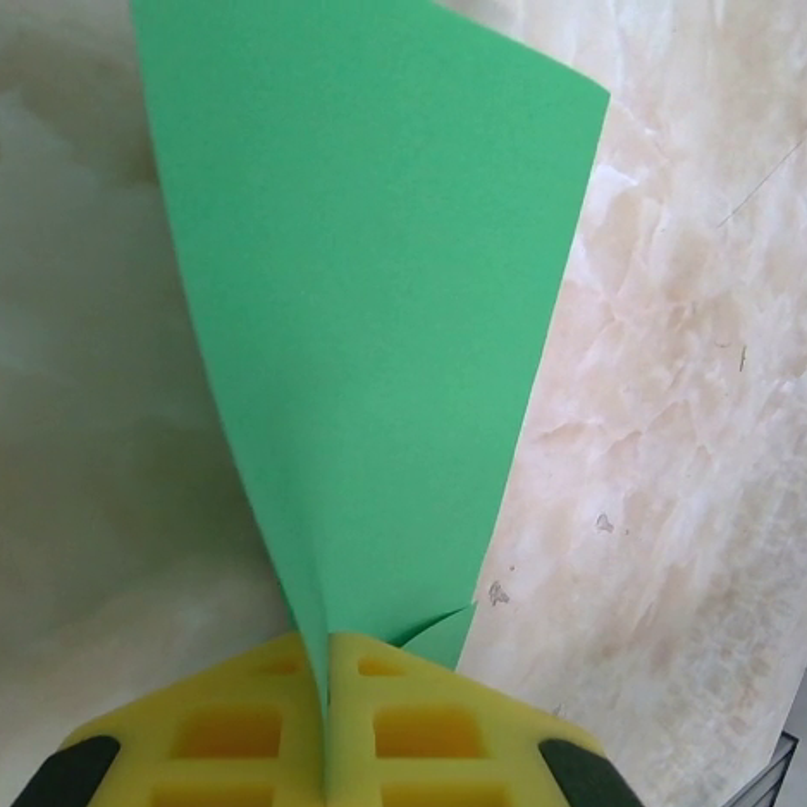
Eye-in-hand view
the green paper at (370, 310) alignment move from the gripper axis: right: 0.007 meters and up: 0.036 meters
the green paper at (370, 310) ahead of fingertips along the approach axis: 0.047 meters
